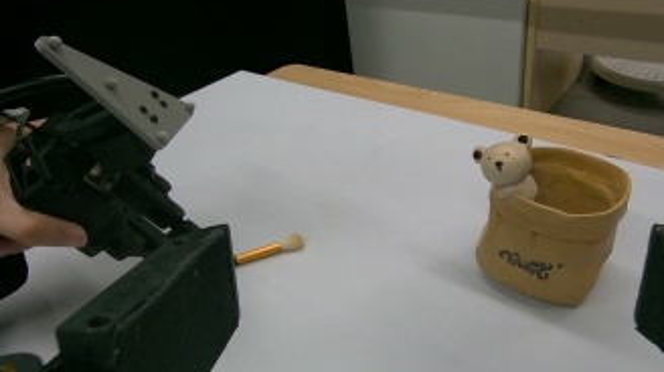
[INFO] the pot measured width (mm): 72
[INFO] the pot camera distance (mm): 237
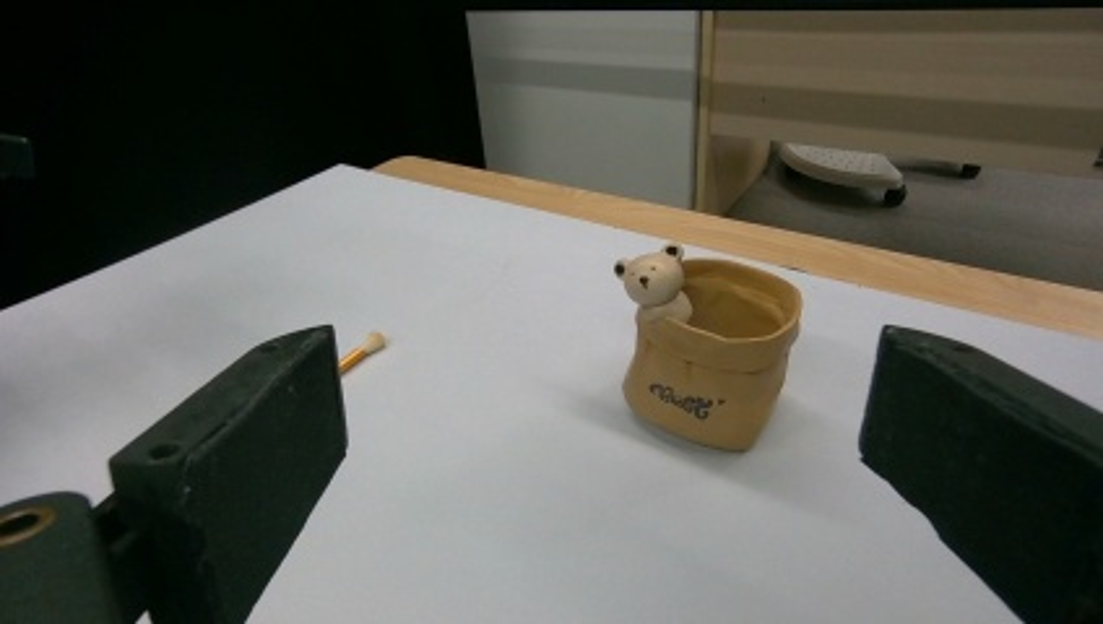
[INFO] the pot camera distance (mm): 260
